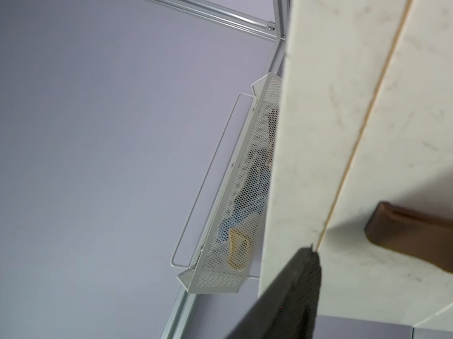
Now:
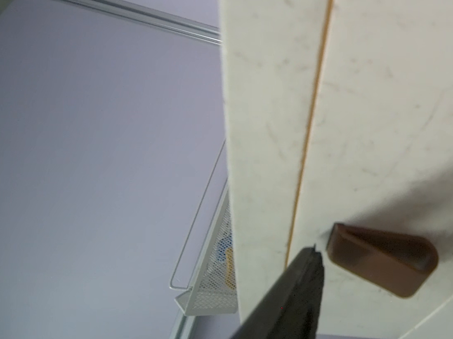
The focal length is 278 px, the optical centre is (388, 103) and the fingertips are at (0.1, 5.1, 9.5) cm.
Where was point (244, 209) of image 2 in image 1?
[286, 181]
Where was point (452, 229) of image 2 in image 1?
out of view
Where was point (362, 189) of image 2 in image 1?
[418, 165]
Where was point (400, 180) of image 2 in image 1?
out of view
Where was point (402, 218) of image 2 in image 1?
[452, 199]
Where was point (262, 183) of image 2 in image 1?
[311, 154]
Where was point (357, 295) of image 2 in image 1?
[384, 279]
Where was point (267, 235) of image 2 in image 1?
[306, 212]
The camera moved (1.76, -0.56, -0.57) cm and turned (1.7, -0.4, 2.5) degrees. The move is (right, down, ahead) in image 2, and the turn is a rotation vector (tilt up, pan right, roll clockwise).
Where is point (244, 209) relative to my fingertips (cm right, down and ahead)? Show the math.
In image 1: (286, 181)
Lens distortion: small
Corrected for the turn = (286, 181) rotated by (-1.7, 0.4, -2.5) degrees = (291, 194)
Shift in x = 291 - 244 = 47 px
Pixels from centre = 291 - 388 = -97 px
Depth = (focal length · move right - pixels from centre · move ahead) / shift = (278 · 1.76 - (-97) · (-0.57)) / 47 = (489.28 - 55.29) / 47 = 433.99 / 47 = 9.2 cm
Right of the camera ≈ -4.8 cm
Down from the camera ≈ 3.3 cm
From the fingertips = (right, down, depth) - fingertips = (-4.8, 3.3, 9.2) - (0.1, 5.1, 9.5) = (-4.9, -1.8, -0.3) cm
If I closed now, would that point be between the fingertips? maybe
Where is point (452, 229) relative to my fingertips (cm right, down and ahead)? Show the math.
In image 1: out of view, so can't triangulate
Depth ≈ 9.6 cm
Right of the camera ≈ 2.2 cm
Down from the camera ≈ 4.1 cm
From the fingertips = (right, down, depth) - fingertips = (2.2, 4.1, 9.6) - (0.1, 5.1, 9.5) = (2.1, -1.0, 0.1) cm
If I closed now, would that point be between the fingertips? maybe
